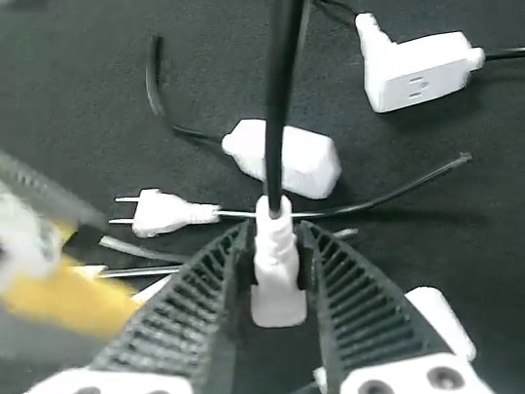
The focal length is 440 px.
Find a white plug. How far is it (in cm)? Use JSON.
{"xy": [274, 292], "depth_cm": 12.2}
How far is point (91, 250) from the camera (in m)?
0.230
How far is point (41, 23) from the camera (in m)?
0.337
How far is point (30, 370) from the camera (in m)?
0.206
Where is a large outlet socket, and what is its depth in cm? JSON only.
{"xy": [418, 70], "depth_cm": 21.4}
